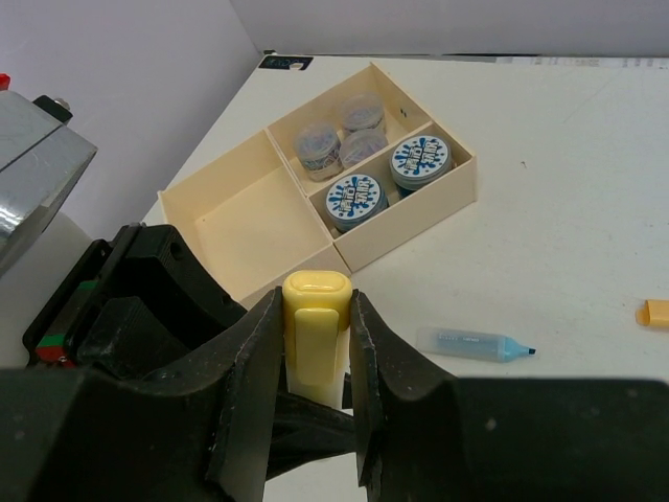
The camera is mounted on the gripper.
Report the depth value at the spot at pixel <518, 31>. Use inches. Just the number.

21.7

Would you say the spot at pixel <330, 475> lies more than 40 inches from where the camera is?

no

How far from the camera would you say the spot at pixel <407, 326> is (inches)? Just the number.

16.4

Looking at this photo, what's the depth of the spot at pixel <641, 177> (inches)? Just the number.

16.4

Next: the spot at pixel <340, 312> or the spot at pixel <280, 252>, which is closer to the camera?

spot at pixel <340, 312>

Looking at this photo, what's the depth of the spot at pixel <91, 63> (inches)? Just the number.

22.1

